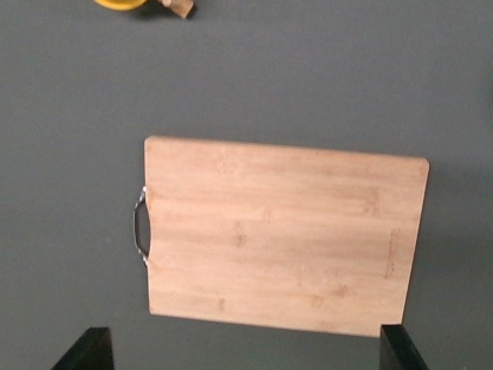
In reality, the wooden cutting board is three hundred twenty-four millimetres wide.
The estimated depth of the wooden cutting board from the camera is five hundred sixty-one millimetres.
